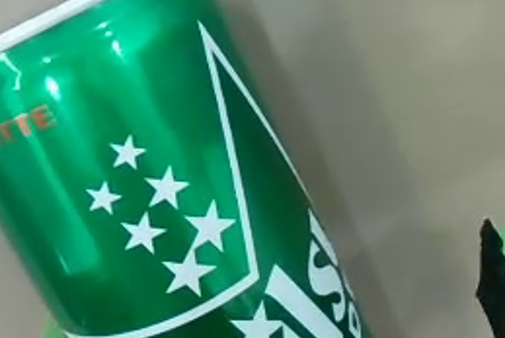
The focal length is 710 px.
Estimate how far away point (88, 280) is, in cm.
10.3
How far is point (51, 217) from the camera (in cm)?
10.1
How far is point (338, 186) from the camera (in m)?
0.15
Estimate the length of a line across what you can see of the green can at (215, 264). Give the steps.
Actual size ~ 4.6 cm
Edge pixels: (68, 335), (314, 217)
Size in the image = sqrt((314 - 68)**2 + (335 - 217)**2) = 273 px
